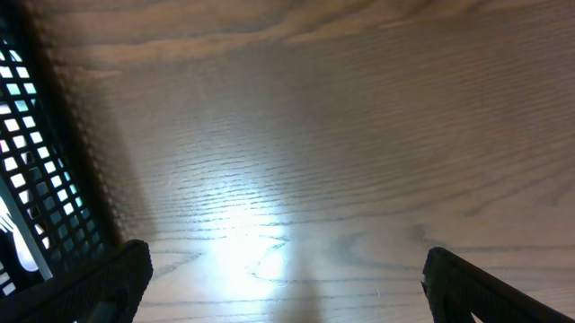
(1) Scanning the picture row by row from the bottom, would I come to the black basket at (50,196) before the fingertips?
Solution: No.
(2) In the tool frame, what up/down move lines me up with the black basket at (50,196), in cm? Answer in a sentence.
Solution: Move 5 centimeters down.
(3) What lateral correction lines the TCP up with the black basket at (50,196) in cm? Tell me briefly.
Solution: 18 centimeters left, roughly.
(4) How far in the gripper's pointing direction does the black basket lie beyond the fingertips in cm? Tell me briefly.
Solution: Approx. 12 centimeters.
